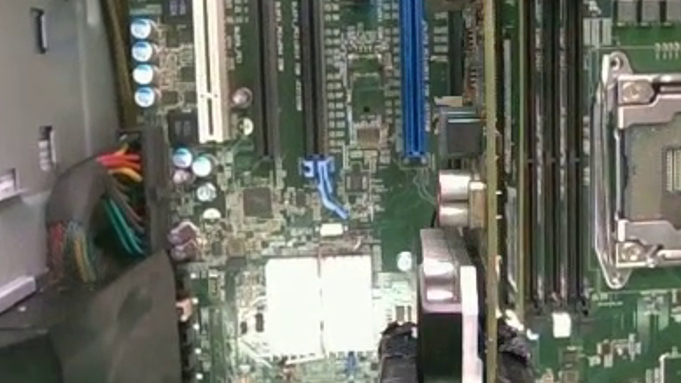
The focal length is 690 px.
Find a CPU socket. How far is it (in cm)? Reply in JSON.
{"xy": [678, 139], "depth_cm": 29.7}
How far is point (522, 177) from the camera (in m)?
0.29
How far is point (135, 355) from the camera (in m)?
0.23
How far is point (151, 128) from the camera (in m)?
0.27
